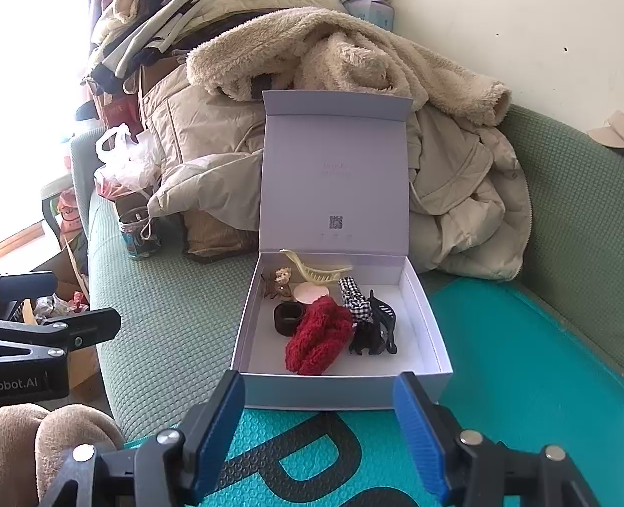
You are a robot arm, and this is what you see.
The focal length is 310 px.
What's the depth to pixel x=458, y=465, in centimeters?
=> approx. 6.0 centimeters
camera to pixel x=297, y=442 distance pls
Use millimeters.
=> approx. 267 millimeters
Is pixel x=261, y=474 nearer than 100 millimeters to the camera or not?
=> no
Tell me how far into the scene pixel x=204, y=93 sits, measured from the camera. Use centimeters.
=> approx. 49.7 centimeters
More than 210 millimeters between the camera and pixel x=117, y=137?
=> yes
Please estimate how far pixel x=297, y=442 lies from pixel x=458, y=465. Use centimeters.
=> approx. 25.2 centimeters
